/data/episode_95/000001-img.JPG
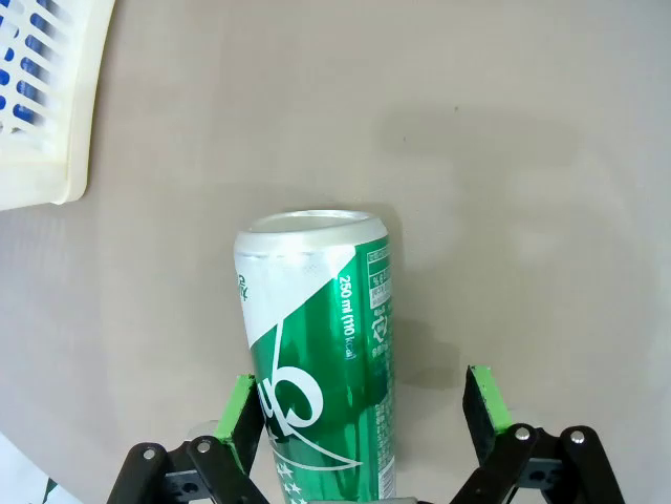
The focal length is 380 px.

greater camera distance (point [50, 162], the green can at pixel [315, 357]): point [50, 162]
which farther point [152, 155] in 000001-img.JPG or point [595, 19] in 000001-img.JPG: point [152, 155] in 000001-img.JPG
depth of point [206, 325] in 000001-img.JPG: 0.17m
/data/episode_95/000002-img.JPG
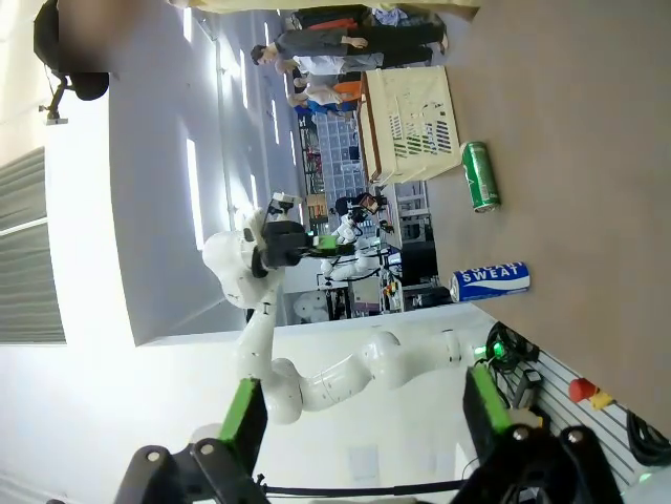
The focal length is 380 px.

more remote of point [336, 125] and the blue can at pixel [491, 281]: point [336, 125]
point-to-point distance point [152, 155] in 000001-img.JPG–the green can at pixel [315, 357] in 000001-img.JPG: 0.12m
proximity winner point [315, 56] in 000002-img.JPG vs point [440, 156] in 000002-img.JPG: point [440, 156] in 000002-img.JPG
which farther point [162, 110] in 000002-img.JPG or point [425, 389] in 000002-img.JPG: point [162, 110] in 000002-img.JPG
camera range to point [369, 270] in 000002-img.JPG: 3.60m
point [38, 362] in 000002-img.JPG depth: 2.33m
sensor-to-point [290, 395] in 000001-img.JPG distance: 0.11m
